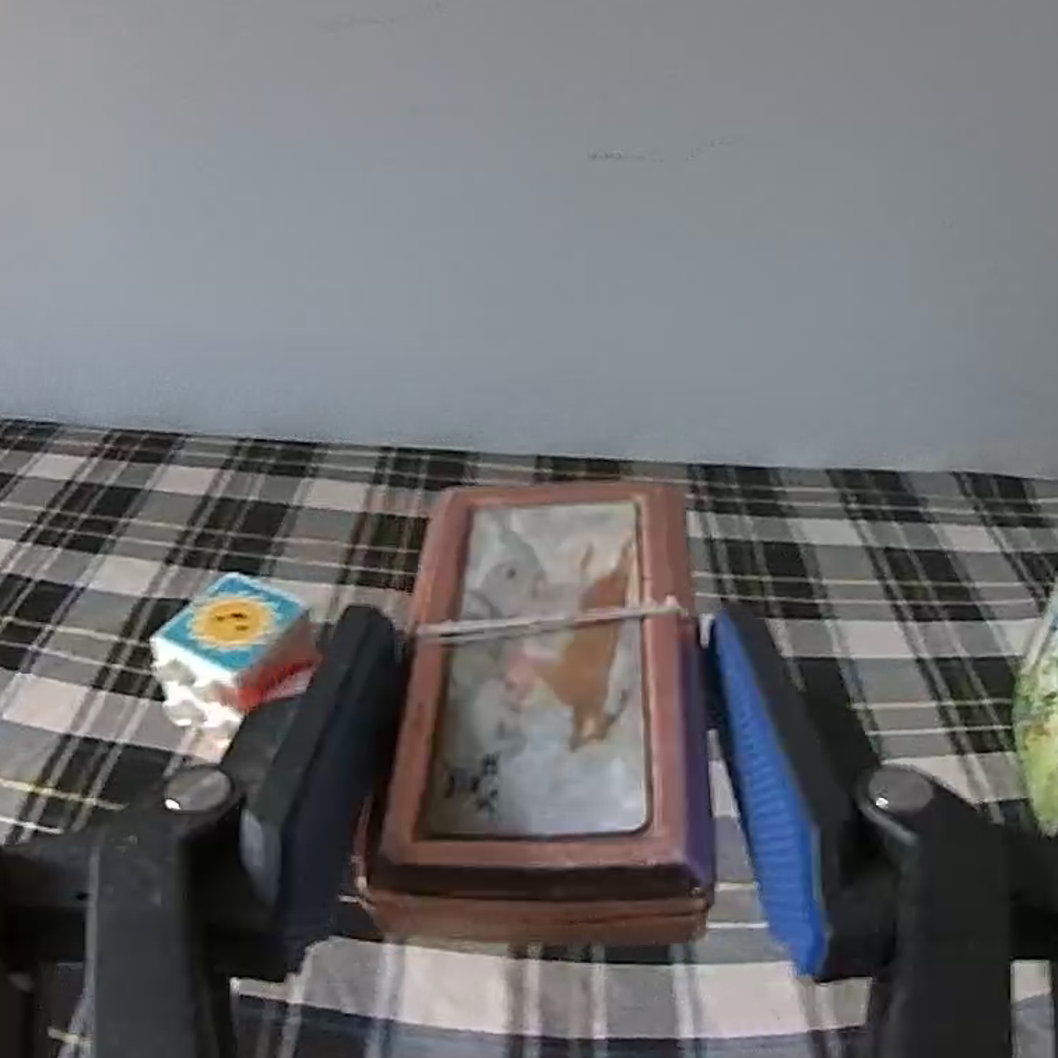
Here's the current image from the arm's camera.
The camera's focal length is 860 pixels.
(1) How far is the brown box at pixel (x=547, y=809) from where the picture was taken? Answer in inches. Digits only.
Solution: 3.6
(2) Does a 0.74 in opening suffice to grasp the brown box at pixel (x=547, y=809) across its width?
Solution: no
